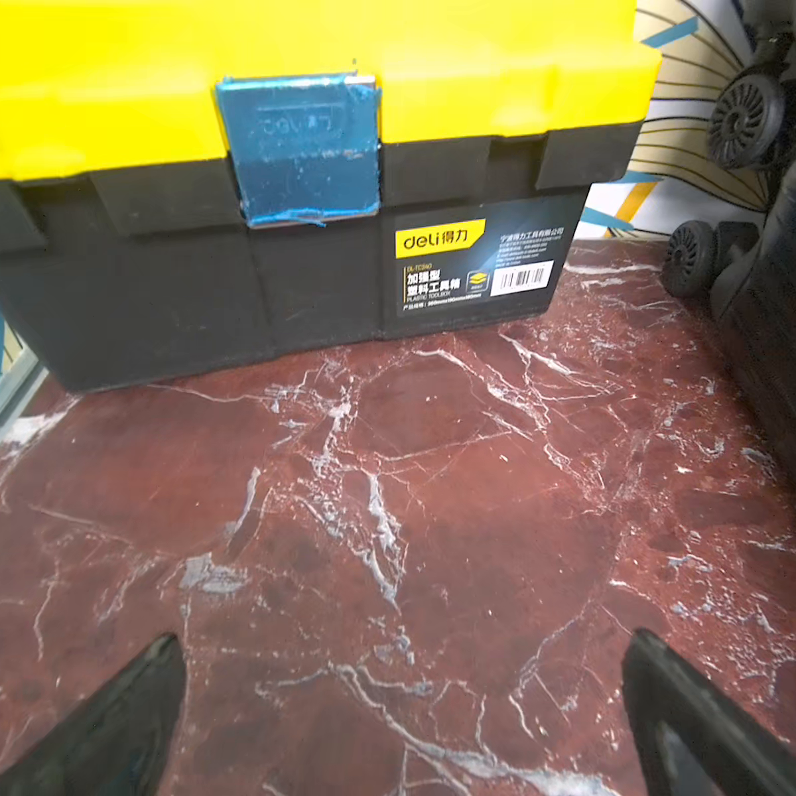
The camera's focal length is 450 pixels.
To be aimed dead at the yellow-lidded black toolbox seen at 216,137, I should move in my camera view up.
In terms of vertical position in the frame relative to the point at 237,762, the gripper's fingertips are further up.
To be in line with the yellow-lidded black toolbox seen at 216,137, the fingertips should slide 78 millimetres left.
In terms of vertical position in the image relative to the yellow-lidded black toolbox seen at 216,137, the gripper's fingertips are further down.
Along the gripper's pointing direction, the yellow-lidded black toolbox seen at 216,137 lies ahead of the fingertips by 147 millimetres.
